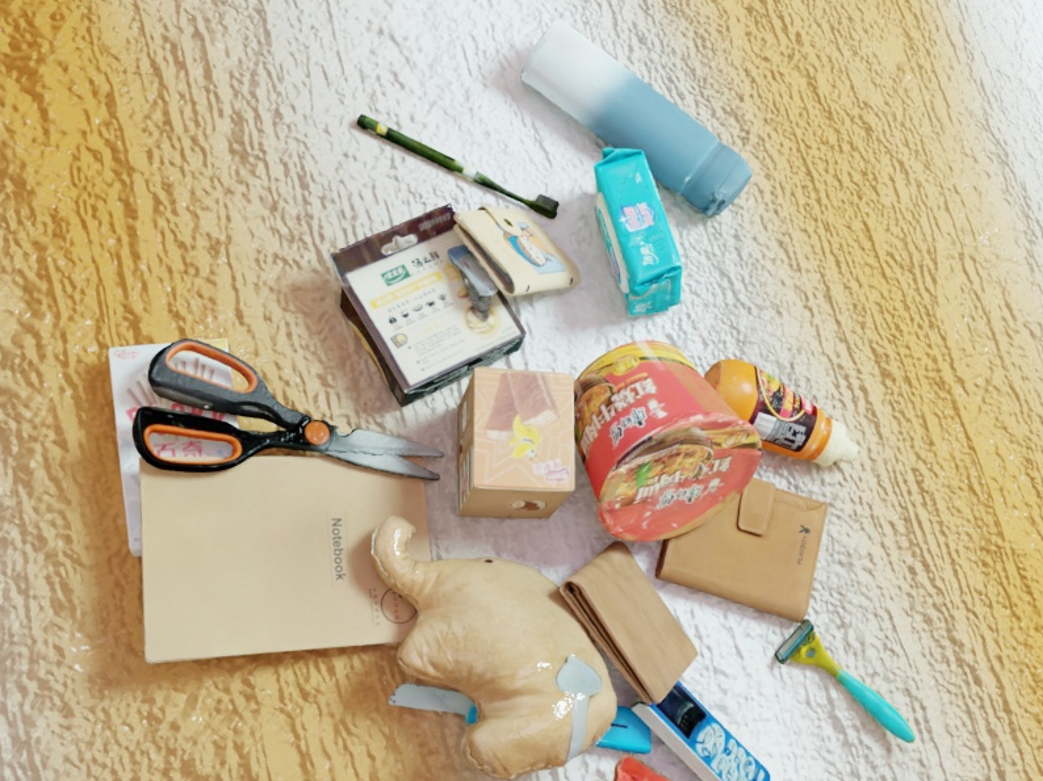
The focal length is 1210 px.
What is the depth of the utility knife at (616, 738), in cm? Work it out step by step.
Opposite edges: (397, 687), (651, 734)
Physical span across the view ≈ 19.6 cm
Apparent span = √((651 − 397)² + (734 − 687)²) = 258 px
Depth = focal length × physical span / apparent span = 1210 × 19.6 / 258 = 91.9 cm
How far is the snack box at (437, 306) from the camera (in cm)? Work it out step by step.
Opposite edges: (387, 228), (462, 377)
Physical span across the view ≈ 13.4 cm
Apparent span = √((462 − 387)² + (377 − 228)²) = 167 px
Depth = focal length × physical span / apparent span = 1210 × 13.4 / 167 = 97.1 cm
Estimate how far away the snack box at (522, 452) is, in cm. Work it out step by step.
Opposite edges: (516, 369), (516, 518)
Physical span across the view ≈ 11.5 cm
Apparent span = 518 − 369 = 149 px
Depth = focal length × physical span / apparent span = 1210 × 11.5 / 149 = 93.4 cm
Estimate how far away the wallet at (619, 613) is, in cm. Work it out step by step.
Opposite edges: (587, 563), (674, 684)
Physical span across the view ≈ 11.6 cm
Apparent span = √((674 − 587)² + (684 − 563)²) = 149 px
Depth = focal length × physical span / apparent span = 1210 × 11.6 / 149 = 94.2 cm
